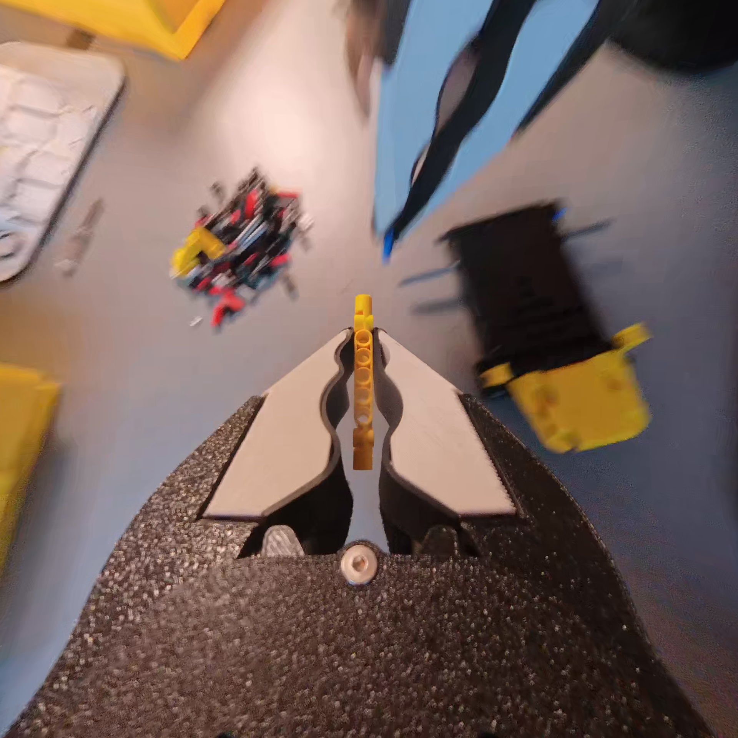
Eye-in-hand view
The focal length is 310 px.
Prompt: So how much further back is point (x=47, y=62) than point (x=639, y=117), then?
A. 76 mm B. 50 mm
Response: A

Prompt: Give me the direct distance from point (x=545, y=482) to point (x=612, y=115).
A. 170 mm B. 274 mm C. 66 mm D. 106 mm
Response: B

Prompt: Give me the direct distance from point (x=47, y=62) to point (x=428, y=27).
A. 410 mm B. 269 mm C. 625 mm D. 176 mm
Response: A

Prompt: Tell me the distance between point (x=107, y=29) and point (x=594, y=136).
A. 419 mm B. 184 mm C. 277 mm D. 633 mm
Response: A

Prompt: Please tell me the depth of point (x=107, y=29) as seen from the camera.
A. 469 mm B. 277 mm C. 1345 mm D. 794 mm
Response: B

Prompt: Which is farther away in this picture, point (x=612, y=115) or point (x=545, y=482)?
A. point (x=545, y=482) B. point (x=612, y=115)
Response: B

